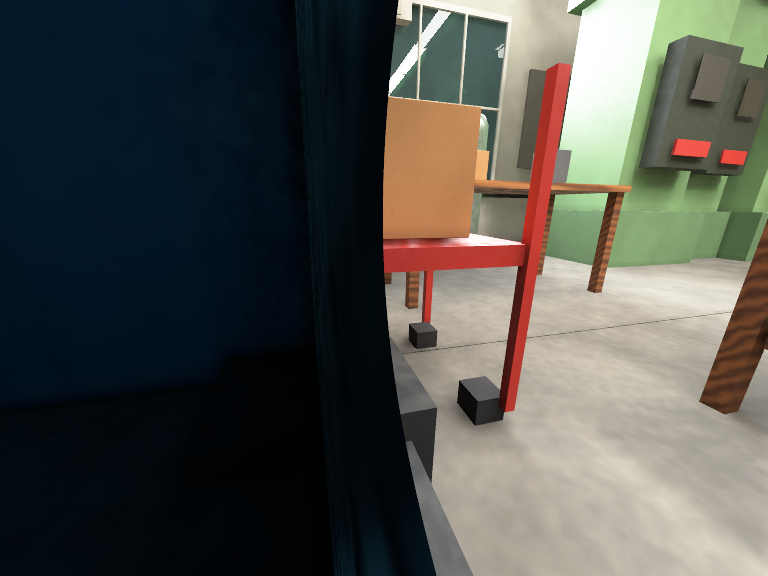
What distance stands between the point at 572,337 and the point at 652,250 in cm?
259.7

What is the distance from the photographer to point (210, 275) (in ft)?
1.30

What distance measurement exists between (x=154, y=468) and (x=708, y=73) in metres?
4.23

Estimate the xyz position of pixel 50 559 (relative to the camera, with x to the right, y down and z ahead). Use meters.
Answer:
(-0.256, 0.209, 0.220)

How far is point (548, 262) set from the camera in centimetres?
312.1

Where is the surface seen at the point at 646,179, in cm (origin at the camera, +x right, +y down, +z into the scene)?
(265.2, -109.6, 289.1)

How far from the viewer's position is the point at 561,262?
3.13 metres

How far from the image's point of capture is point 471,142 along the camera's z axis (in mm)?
633

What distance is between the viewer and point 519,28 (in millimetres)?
4224

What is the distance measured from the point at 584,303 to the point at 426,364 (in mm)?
1329

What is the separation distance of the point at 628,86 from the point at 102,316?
4.01 metres

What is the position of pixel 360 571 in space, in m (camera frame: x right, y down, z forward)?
(-0.004, 0.045, 0.046)

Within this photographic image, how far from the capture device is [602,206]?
297.9 centimetres

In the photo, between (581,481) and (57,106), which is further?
(581,481)

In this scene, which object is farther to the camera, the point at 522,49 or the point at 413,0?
the point at 522,49

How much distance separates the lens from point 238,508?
25.8 centimetres

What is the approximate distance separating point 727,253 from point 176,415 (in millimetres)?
5407

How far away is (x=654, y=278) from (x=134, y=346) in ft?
11.13

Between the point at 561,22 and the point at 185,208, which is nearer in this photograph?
the point at 185,208

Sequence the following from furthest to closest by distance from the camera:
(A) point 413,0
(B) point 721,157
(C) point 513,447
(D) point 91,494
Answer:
1. (A) point 413,0
2. (B) point 721,157
3. (C) point 513,447
4. (D) point 91,494

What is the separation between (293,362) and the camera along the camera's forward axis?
422 millimetres

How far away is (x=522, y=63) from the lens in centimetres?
437.4

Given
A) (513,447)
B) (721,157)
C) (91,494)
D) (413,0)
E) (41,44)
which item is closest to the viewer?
(91,494)
